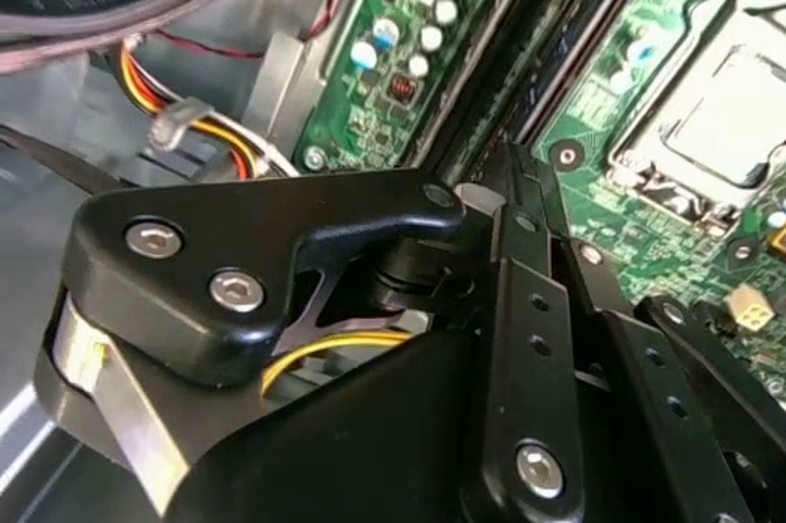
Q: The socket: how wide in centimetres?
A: Approximately 6.6 cm
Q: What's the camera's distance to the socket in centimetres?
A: Approximately 18.3 cm
